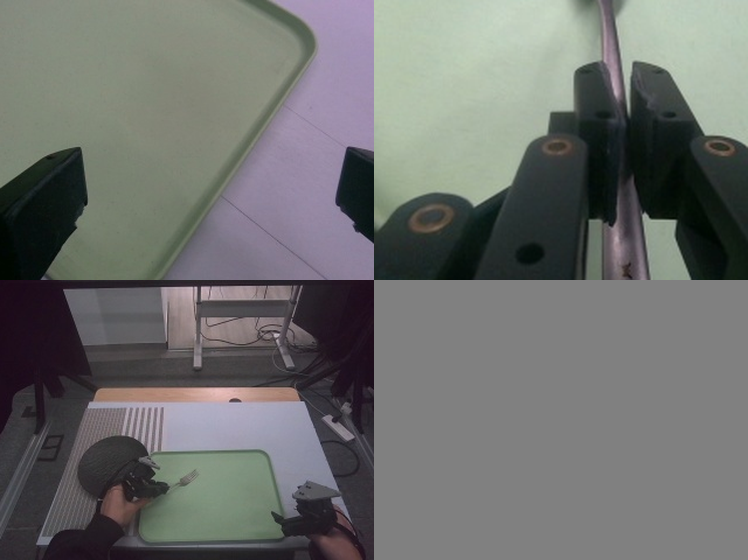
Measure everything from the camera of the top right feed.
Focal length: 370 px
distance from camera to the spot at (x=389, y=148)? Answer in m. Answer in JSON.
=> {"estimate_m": 0.12}
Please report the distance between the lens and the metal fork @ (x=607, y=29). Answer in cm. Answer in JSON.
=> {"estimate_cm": 14}
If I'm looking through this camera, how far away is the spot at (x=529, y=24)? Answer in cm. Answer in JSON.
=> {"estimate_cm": 14}
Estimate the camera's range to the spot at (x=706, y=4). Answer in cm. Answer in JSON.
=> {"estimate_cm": 15}
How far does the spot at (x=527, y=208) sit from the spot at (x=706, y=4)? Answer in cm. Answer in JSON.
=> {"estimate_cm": 13}
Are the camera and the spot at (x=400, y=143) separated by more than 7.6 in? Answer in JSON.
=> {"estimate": false}
